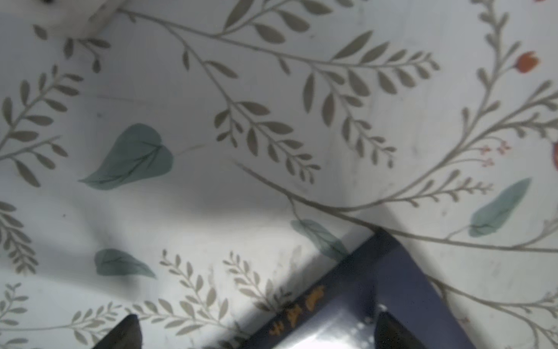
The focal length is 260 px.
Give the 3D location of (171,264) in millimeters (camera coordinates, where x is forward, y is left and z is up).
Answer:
(98, 43, -33)

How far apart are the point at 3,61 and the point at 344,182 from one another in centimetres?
12.0

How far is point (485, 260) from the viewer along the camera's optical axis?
12.2 cm

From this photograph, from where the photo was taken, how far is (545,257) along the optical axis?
0.13 m

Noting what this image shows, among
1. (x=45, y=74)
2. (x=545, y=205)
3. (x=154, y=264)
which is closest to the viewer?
(x=45, y=74)

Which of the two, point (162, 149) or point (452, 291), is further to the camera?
point (452, 291)

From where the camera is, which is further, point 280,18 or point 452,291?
point 452,291

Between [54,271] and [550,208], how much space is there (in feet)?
0.67

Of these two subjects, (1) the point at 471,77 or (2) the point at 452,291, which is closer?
(1) the point at 471,77

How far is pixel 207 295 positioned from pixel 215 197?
0.04 m

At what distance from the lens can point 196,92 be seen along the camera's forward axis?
3.36 inches

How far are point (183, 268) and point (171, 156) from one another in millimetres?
42

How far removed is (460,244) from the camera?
118 mm

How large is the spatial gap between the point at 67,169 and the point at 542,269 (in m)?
0.20

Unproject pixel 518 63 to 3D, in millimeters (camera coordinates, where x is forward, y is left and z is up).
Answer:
(103, -86, 38)

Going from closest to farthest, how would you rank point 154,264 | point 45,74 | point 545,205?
point 45,74, point 154,264, point 545,205

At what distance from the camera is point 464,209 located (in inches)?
4.48

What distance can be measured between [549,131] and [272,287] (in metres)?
0.12

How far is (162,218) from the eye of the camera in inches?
3.66

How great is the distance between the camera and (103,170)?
0.280ft

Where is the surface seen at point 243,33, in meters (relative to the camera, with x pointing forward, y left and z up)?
(0.084, 0.012, 0.043)

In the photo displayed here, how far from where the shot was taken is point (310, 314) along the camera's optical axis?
10.2cm

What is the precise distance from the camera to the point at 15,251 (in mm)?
86
